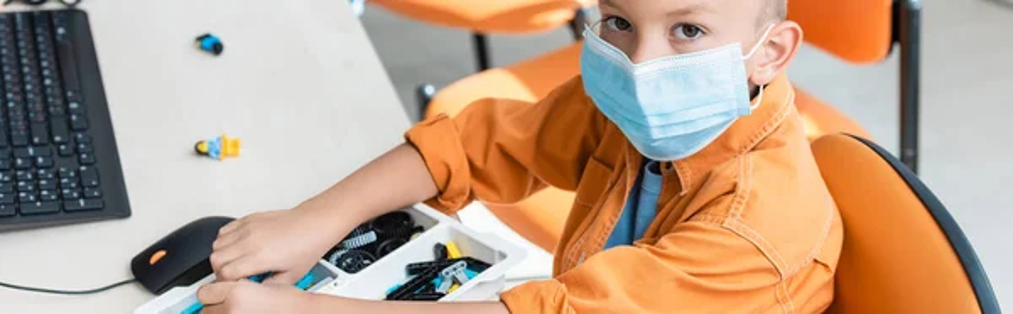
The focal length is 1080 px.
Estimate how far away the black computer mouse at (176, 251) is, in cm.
96.8
